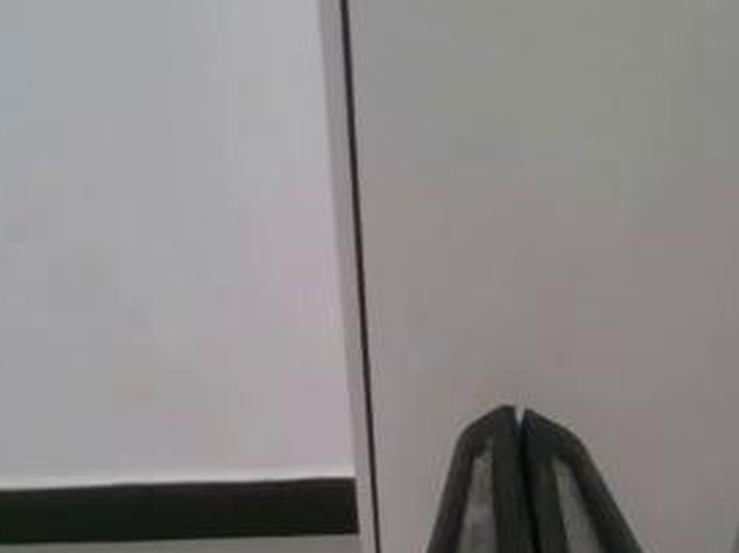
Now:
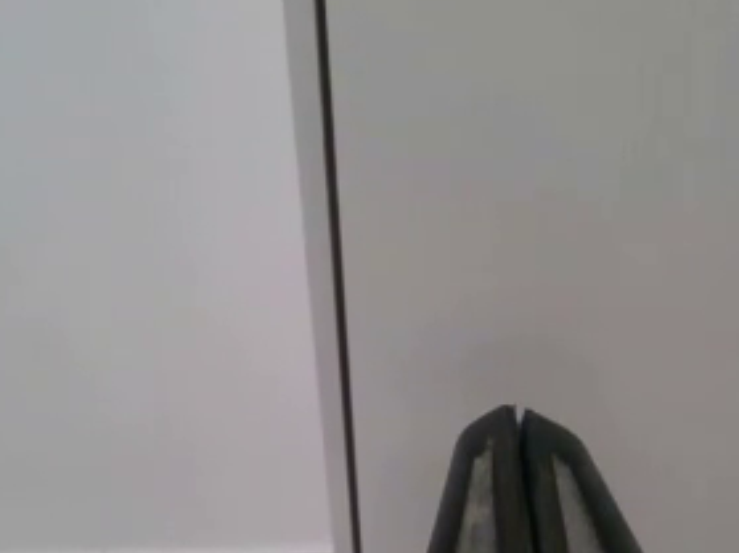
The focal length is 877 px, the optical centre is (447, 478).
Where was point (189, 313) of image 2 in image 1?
[223, 249]
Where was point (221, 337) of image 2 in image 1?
[250, 271]
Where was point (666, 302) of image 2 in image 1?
[614, 189]
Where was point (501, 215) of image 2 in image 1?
[487, 116]
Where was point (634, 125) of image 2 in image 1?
[584, 45]
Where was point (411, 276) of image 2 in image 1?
[419, 166]
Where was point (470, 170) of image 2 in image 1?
[462, 80]
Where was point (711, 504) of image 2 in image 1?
[660, 366]
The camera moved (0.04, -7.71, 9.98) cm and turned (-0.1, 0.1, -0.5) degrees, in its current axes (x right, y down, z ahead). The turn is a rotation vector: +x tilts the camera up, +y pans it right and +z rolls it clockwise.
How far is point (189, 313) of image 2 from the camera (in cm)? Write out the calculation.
In image 1: (223, 249)
Lens distortion: small
With the camera's turn undone = (223, 249) rotated by (0.1, -0.1, 0.5) degrees = (223, 245)
Disparity in y = 245 − 313 = -68 px
Pixels from centre = 245 − 478 = -233 px
Depth = (focal length × move down − pixels from centre × move ahead) / disparity = (877 × (-7.71) − (-233) × 9.98) / (-68) = (-6761.67 − (-2325.34)) / (-68) = -4436.33 / (-68) = 65.2 cm
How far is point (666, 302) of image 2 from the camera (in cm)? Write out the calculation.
In image 1: (614, 189)
Lens distortion: small
With the camera's turn undone = (614, 189) rotated by (0.1, -0.1, 0.5) degrees = (615, 189)
Disparity in y = 189 − 302 = -113 px
Pixels from centre = 189 − 478 = -289 px
Depth = (focal length × move down − pixels from centre × move ahead) / disparity = (877 × (-7.71) − (-289) × 9.98) / (-113) = (-6761.67 − (-2884.22)) / (-113) = -3877.45 / (-113) = 34.3 cm
